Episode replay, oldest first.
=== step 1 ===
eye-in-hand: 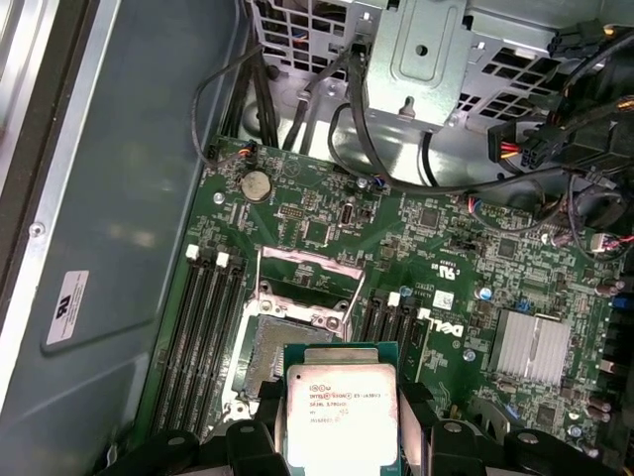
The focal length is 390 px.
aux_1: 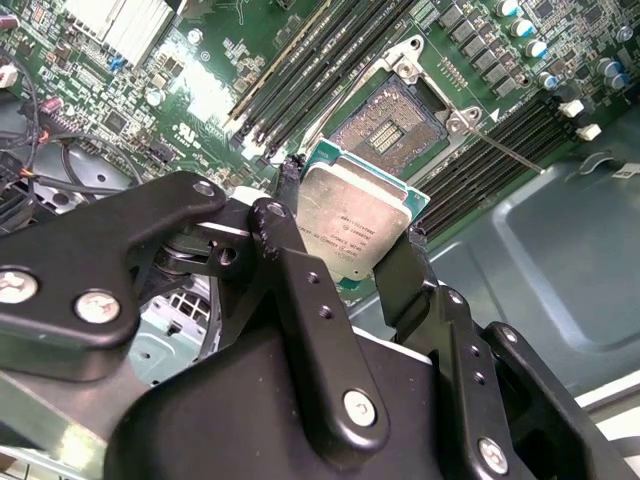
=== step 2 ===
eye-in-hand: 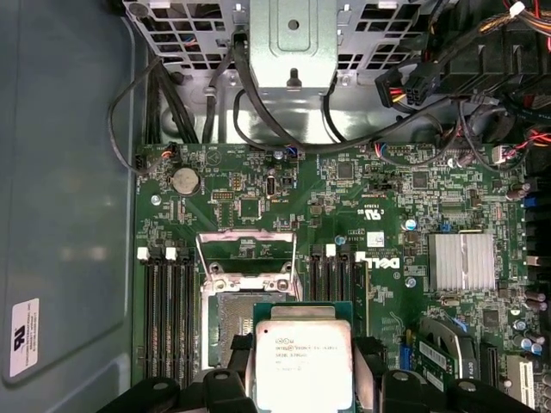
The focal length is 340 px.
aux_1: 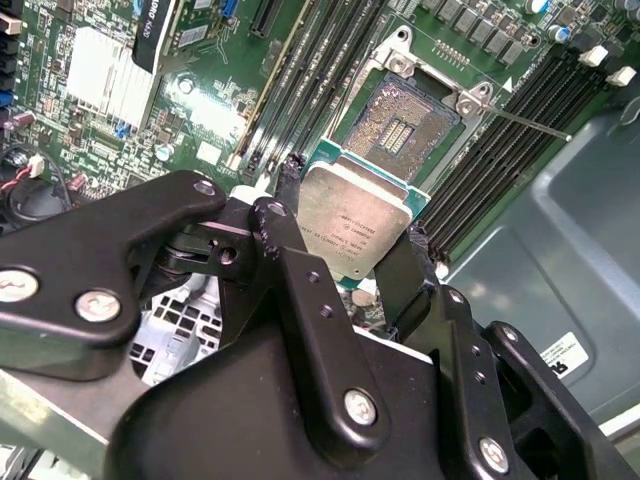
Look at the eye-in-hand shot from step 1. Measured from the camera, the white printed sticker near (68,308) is 16.0 centimetres away.
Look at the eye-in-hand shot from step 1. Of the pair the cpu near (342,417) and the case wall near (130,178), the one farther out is the case wall.
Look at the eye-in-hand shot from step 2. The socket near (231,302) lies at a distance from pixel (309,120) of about 15.8 centimetres.
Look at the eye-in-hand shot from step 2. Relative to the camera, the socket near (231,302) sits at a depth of 25.5 centimetres.
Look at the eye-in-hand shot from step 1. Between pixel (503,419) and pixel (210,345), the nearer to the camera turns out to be pixel (503,419).
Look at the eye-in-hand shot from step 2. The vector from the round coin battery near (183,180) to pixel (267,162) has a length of 6.5 centimetres.
